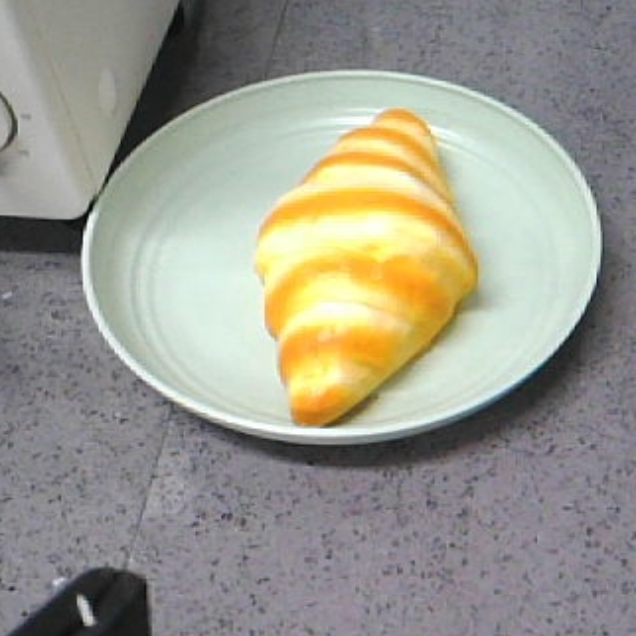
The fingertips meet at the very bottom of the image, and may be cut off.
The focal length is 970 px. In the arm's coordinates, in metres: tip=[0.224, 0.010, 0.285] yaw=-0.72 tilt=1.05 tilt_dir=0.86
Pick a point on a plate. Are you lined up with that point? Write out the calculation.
Plate: at (172, 289)
Spot straight below the gripper: below the image
Error right in the image: about -0.097 m
Error up in the image: about 0.220 m
Image right, in the arm's axes = (cos(yaw), sin(yaw)) = (cos(-0.72), sin(-0.72)) = (0.752, -0.659)
Image up, in the arm's axes = (-sin(yaw), cos(yaw)) = (0.659, 0.752)
Move = error right * image right + error up * image up = -0.097 * (0.752, -0.659) + 0.220 * (0.659, 0.752) = (0.072, 0.229) m
Goal = tip + move = (0.224, 0.010) + (0.072, 0.229) = (0.296, 0.239) m
Length of the move = sqrt(0.072^2 + 0.229^2) = 0.240 m
Lined up (within 0.02 m)? 0.240 >= 0.02, so no
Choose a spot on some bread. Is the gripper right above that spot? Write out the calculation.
Bread: at (366, 261)
Spot straight below the gripper: below the image
Error right in the image: about -0.016 m
Error up in the image: about 0.192 m
Image right, in the arm's axes = (cos(yaw), sin(yaw)) = (cos(-0.72), sin(-0.72)) = (0.752, -0.659)
Image up, in the arm's axes = (-sin(yaw), cos(yaw)) = (0.659, 0.752)
Move = error right * image right + error up * image up = -0.016 * (0.752, -0.659) + 0.192 * (0.659, 0.752) = (0.114, 0.155) m
Goal = tip + move = (0.224, 0.010) + (0.114, 0.155) = (0.338, 0.165) m
Length of the move = sqrt(0.114^2 + 0.155^2) = 0.192 m
Lined up (within 0.02 m)? 0.192 >= 0.02, so no
